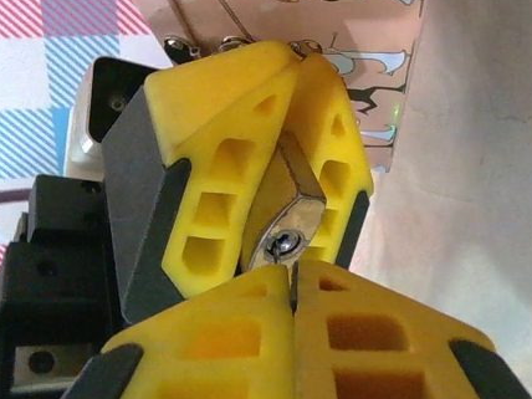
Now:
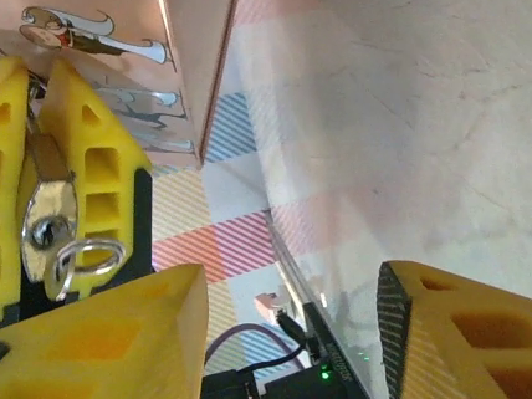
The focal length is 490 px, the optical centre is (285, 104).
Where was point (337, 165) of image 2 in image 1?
[479, 213]
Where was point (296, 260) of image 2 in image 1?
hidden
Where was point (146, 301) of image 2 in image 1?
on the gripper
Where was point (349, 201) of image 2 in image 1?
[488, 255]
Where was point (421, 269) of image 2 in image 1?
on the gripper
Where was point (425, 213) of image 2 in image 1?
out of view
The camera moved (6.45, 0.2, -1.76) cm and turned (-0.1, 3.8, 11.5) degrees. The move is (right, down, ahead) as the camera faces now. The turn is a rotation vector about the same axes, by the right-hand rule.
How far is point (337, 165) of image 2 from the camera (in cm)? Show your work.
Same point in image 1: (479, 213)
Lens distortion: small
Without the rotation = (479, 213) rotated by (0.1, -3.8, -11.5) degrees = (460, 173)
Parallax in x = 460 − 337 = 123 px
Pixels from centre = 460 − 285 = 175 px
Depth = (focal length × move right − pixels from centre × move ahead) / parallax = (490 × 6.45 − 175 × (-1.76)) / 123 = (3160.5 − (-308)) / 123 = 3468.5 / 123 = 28.2 cm
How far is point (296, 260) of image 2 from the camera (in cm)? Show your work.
Same point in image 1: hidden, so can't triangulate
Depth ≈ 52.0 cm
